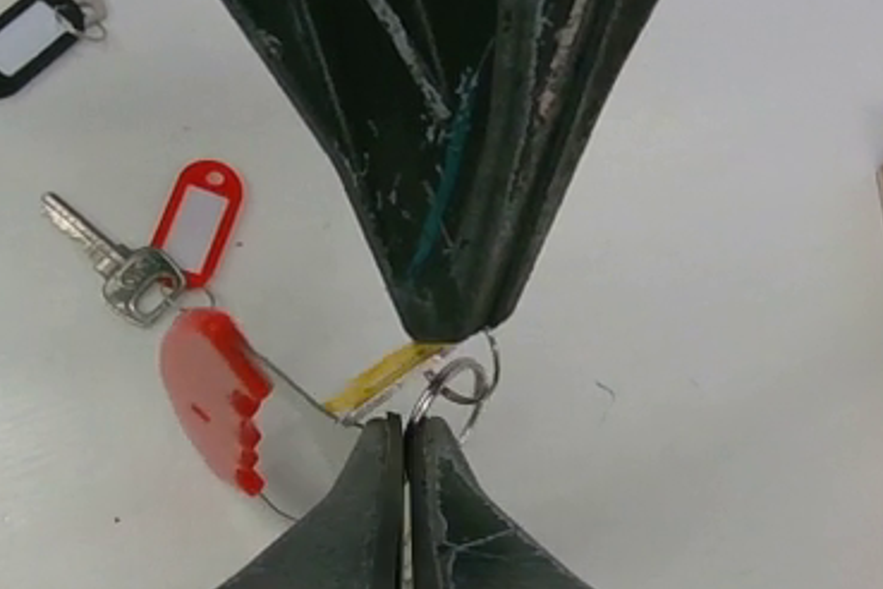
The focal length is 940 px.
The side offset from the fingertips to the black-tagged key @ <41, 25> works out to 12.3 cm left.
Relative to the gripper, the red-tagged key @ <206, 199> is on the left.
Looking down the gripper's axis, the fingertips are behind the red-tagged key @ <206, 199> by 14.7 cm.
The forward distance from the fingertips along the gripper's axis to the black-tagged key @ <41, 25> is 19.1 cm.
